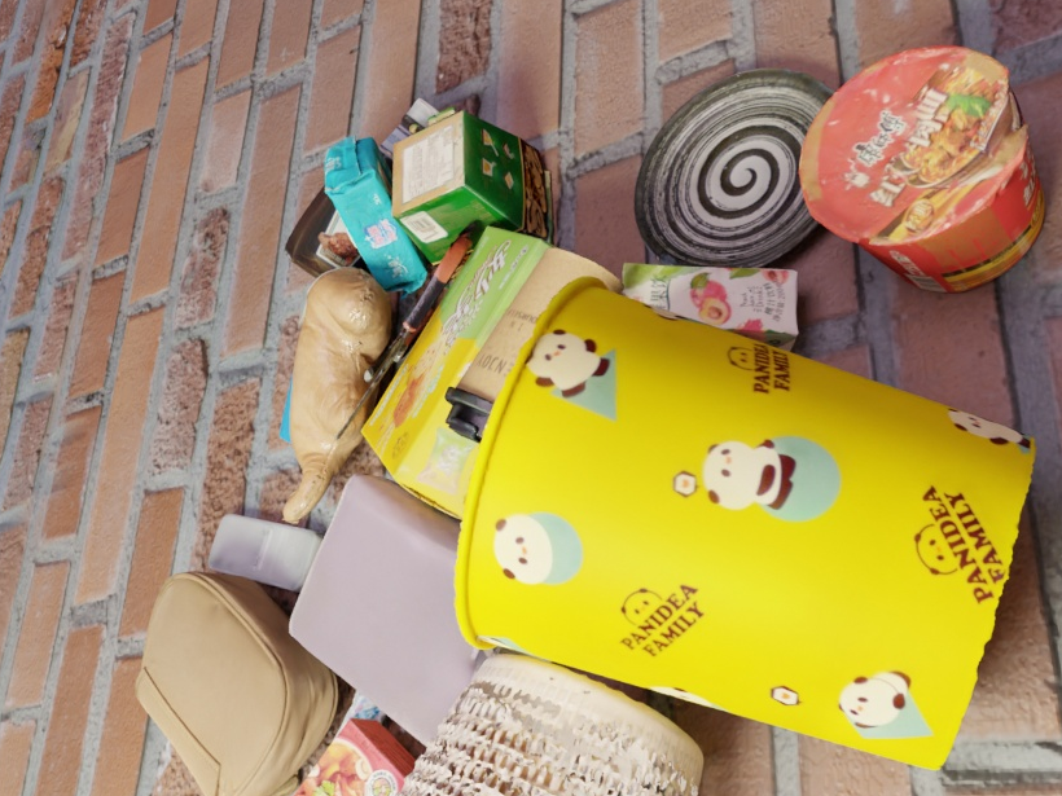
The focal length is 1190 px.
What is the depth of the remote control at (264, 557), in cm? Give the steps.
Edge pixels: (214, 537), (312, 563)
Actual size across the line of sight ~ 9.2 cm
Size in pixels = sqrt((312 - 214)**2 + (563 - 537)**2) = 101 px
Depth = focal length * actual size / size in pixels = 1190 * 9.2 / 101 = 108.4 cm
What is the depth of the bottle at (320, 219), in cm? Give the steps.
Edge pixels: (415, 100), (329, 270)
Actual size across the line of sight ~ 18.1 cm
Size in pixels = sqrt((415 - 329)**2 + (270 - 100)**2) = 191 px
Depth = focal length * actual size / size in pixels = 1190 * 18.1 / 191 = 112.8 cm
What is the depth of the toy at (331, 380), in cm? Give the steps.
Edge pixels: (357, 267), (297, 524)
Actual size across the line of sight ~ 23.1 cm
Size in pixels = sqrt((357 - 297)**2 + (524 - 267)**2) = 264 px
Depth = focal length * actual size / size in pixels = 1190 * 23.1 / 264 = 104.1 cm
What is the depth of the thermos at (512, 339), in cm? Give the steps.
Edge pixels: (597, 263), (446, 422)
Actual size across the line of sight ~ 15.0 cm
Size in pixels = sqrt((597 - 446)**2 + (422 - 263)**2) = 219 px
Depth = focal length * actual size / size in pixels = 1190 * 15.0 / 219 = 81.5 cm
